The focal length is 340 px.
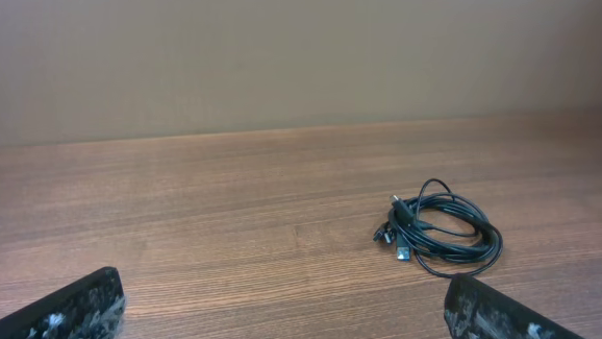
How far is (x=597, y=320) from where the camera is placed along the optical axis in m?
0.293

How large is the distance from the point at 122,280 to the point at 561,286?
0.415m

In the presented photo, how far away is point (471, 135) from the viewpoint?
0.622 m

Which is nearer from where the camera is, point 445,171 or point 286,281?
point 286,281

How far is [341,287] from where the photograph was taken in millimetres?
315

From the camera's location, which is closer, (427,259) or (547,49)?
(427,259)

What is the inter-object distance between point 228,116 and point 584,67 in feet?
2.384

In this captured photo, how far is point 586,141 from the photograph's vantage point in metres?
0.607

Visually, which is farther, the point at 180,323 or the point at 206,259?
the point at 206,259

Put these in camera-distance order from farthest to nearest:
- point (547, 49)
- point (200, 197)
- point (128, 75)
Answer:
point (547, 49) > point (128, 75) > point (200, 197)

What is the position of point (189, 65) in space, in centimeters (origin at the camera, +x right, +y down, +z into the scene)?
(-18.5, -17.2, 55.0)

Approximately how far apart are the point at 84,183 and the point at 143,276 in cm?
22.2

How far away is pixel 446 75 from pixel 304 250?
48.3 cm

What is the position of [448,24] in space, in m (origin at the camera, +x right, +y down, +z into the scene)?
(0.261, -0.256, 0.602)

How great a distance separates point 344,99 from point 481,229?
1.131 ft

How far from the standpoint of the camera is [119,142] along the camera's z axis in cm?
57.2

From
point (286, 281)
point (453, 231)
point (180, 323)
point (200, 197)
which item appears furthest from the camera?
point (200, 197)

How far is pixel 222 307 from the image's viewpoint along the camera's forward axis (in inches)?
11.51

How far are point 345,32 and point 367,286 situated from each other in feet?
1.399

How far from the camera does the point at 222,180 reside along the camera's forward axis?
47.2 centimetres

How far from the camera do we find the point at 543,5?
24.38 inches

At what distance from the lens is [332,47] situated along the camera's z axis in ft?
1.913

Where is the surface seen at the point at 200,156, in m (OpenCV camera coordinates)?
(-0.159, -0.020, 0.529)
